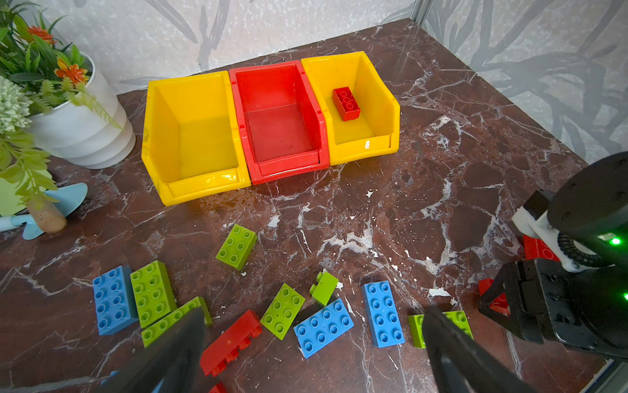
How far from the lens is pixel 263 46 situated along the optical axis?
1.701 feet

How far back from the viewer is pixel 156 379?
6.9 cm

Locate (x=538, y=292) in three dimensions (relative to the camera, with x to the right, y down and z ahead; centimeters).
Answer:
(20.5, 8.3, 20.0)

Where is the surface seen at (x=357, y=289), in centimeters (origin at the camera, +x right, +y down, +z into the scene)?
(5.9, 11.6, 29.1)

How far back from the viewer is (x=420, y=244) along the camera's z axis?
32.2 cm

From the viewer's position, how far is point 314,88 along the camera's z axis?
1.137 feet

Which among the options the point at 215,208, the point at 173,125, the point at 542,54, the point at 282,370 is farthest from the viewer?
the point at 542,54

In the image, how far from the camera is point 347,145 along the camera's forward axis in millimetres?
340

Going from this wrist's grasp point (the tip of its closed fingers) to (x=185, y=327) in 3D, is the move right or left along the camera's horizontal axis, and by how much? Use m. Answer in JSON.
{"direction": "left", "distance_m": 0.047}

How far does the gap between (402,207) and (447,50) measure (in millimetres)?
456

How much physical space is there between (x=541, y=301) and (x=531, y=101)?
500mm

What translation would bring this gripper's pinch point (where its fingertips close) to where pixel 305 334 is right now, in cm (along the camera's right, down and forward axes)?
(-0.8, 9.3, 15.1)

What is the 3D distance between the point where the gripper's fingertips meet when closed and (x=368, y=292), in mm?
199

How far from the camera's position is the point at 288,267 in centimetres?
30.0

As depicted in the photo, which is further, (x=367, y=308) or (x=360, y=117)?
(x=360, y=117)

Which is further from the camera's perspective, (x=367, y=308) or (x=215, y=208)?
(x=215, y=208)

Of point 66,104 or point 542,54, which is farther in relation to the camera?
point 542,54

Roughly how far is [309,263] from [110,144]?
1.114 feet

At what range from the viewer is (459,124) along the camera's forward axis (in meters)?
0.437

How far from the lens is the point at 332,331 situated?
25.1 centimetres

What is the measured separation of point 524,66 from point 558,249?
18.54 inches

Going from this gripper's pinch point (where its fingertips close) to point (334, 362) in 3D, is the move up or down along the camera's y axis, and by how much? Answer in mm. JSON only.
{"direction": "down", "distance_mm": 129}

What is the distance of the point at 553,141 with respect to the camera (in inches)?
16.82

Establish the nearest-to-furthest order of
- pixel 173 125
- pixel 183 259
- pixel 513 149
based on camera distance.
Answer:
1. pixel 183 259
2. pixel 173 125
3. pixel 513 149

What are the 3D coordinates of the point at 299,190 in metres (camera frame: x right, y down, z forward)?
(-0.021, -0.007, 0.354)

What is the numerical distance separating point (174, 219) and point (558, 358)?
52.4 centimetres
